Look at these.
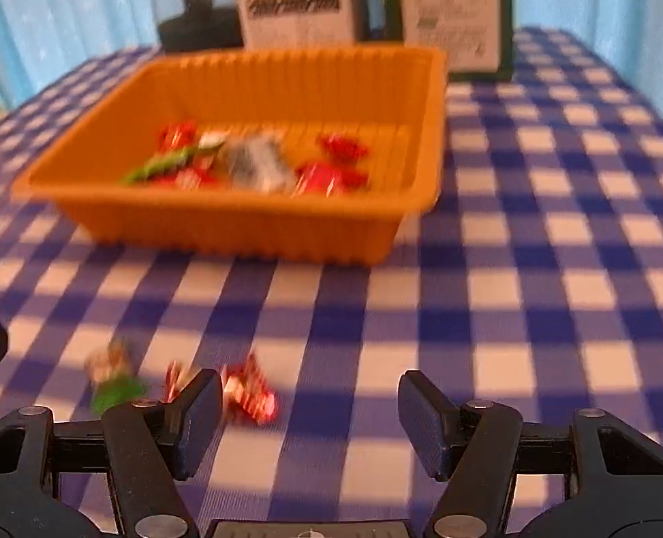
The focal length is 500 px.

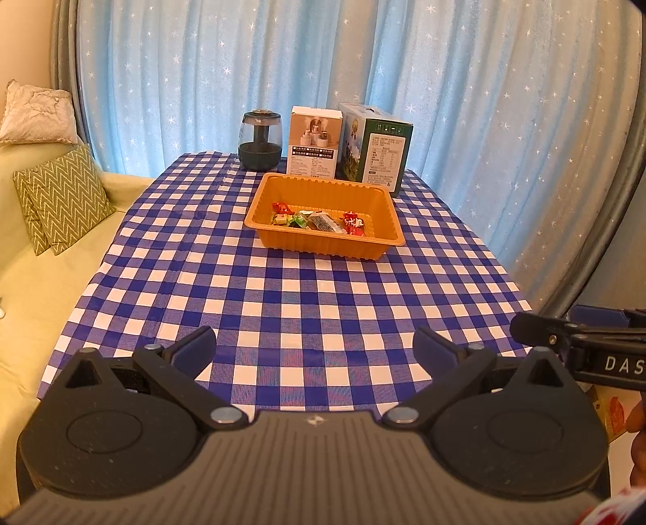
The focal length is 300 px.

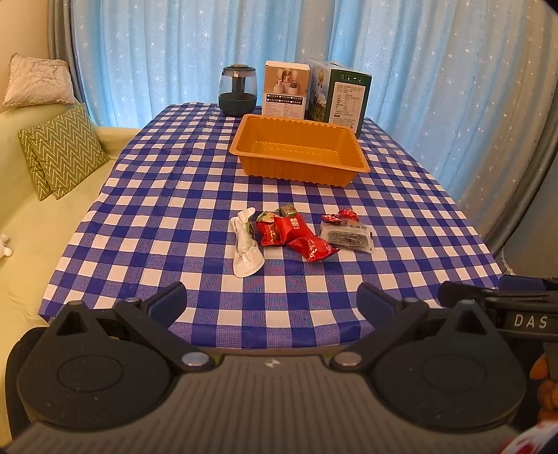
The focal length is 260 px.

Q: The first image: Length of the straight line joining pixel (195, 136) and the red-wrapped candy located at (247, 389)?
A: 28.3 centimetres
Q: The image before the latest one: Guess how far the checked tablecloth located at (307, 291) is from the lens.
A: 46.6 centimetres
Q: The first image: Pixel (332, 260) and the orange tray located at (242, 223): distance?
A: 5.7 centimetres
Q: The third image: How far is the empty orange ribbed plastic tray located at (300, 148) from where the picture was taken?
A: 63.1 centimetres
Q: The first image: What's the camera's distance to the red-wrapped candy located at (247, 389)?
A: 22.2 centimetres
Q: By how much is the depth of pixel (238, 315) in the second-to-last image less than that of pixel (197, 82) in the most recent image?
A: 61.9 centimetres
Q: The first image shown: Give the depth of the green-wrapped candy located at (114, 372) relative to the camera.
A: 23.0 centimetres
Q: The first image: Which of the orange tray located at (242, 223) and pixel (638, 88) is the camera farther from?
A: pixel (638, 88)
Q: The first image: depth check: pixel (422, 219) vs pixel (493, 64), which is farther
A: pixel (493, 64)
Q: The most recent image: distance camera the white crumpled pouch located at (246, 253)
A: 35.4 centimetres
